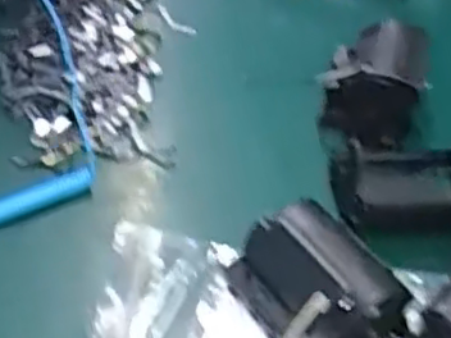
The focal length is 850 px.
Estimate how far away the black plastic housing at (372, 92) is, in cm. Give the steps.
Endpoints: (388, 18), (388, 150)
Actual span ≈ 7.1 cm
Span in pixels = 150 − 18 = 132 px
Depth = focal length × actual span ÷ span in pixels = 850 × 7.1 ÷ 132 = 45.7 cm
